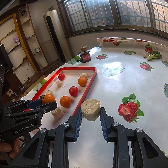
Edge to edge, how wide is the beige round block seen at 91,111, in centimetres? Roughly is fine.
3cm.
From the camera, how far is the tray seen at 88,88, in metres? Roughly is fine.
0.26m.
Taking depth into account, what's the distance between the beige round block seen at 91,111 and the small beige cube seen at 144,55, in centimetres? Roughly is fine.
47cm.
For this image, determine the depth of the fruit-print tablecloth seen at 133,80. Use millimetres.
264mm.
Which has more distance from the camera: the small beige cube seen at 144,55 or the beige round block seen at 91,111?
The small beige cube.
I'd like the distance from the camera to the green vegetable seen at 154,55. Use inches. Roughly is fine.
13in.
